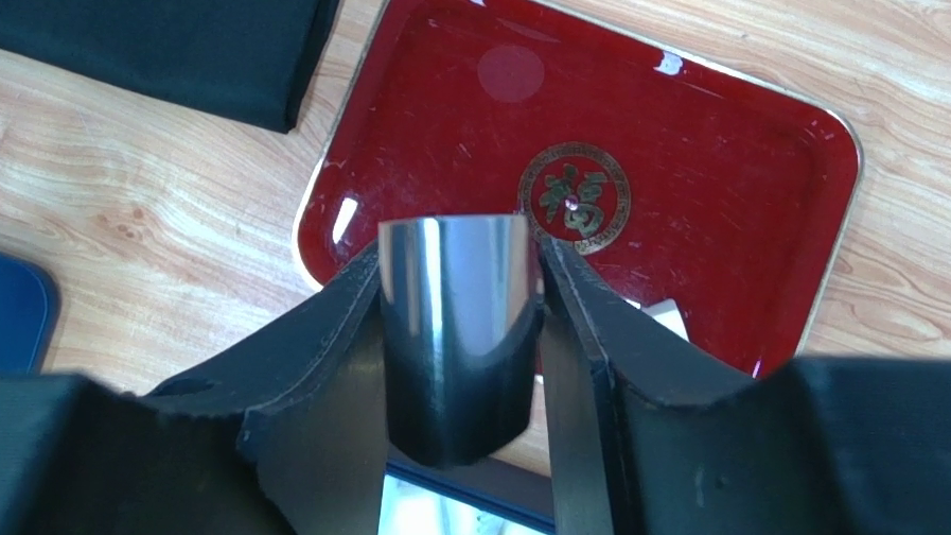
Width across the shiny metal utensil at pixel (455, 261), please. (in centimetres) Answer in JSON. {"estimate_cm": 2.6}
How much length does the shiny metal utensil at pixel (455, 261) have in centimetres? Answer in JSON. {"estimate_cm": 4.0}
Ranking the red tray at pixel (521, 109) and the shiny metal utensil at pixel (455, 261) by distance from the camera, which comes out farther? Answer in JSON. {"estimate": "red tray"}
